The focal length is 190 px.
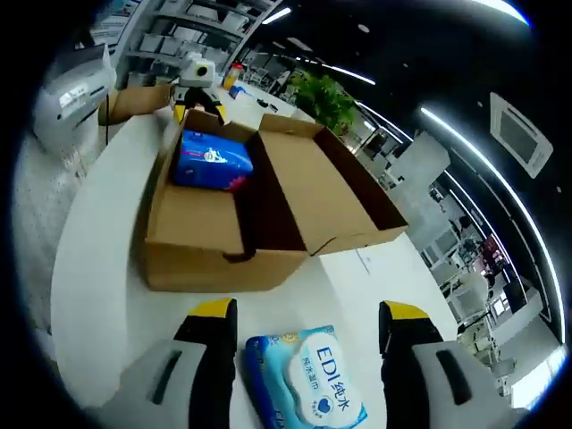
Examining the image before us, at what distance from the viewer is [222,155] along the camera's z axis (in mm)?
269

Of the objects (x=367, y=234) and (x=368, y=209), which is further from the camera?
(x=368, y=209)

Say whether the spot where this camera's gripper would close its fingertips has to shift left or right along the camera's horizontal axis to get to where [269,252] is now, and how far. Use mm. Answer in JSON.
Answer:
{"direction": "left", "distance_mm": 38}

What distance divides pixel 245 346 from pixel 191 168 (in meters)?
0.247

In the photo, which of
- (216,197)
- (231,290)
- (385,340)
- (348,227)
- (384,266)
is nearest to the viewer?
(385,340)

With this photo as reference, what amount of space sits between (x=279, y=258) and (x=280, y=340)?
0.078 metres

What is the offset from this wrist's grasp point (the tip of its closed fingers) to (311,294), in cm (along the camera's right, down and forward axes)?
(0.4, 6.2, 14.4)

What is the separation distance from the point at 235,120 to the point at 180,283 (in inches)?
23.59

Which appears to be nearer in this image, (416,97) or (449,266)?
(449,266)

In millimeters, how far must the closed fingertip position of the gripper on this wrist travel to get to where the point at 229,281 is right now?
97

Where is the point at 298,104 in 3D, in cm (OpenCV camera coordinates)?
(-1.3, -50.5, 72.4)

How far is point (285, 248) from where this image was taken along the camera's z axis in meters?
0.213

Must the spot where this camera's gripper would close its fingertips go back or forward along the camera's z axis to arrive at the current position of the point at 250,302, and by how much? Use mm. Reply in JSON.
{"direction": "forward", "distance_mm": 78}

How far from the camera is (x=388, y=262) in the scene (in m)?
0.525

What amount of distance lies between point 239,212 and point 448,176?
242.05 inches

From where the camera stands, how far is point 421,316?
0.246 feet

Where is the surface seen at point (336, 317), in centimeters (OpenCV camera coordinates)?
(5.5, 15.8, 26.6)

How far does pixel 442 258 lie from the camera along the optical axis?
1.800 metres

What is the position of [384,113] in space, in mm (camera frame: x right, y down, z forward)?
(2310, -2903, 4297)

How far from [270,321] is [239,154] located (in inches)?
10.52

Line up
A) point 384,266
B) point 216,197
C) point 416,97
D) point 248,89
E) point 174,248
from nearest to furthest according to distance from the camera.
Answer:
point 174,248, point 216,197, point 384,266, point 248,89, point 416,97

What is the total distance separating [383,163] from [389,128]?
237.8 cm

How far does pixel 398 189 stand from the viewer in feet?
3.713

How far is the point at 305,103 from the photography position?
0.704 m

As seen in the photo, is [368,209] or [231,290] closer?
[231,290]

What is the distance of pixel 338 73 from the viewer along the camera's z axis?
4180mm

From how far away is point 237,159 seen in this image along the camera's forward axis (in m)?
0.288
